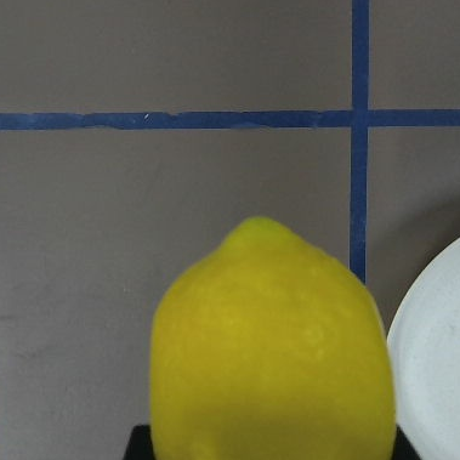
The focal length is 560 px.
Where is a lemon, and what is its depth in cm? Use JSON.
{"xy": [273, 425], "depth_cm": 12.4}
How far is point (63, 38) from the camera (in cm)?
32.6
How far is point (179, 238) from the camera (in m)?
0.344
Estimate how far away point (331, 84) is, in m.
0.331
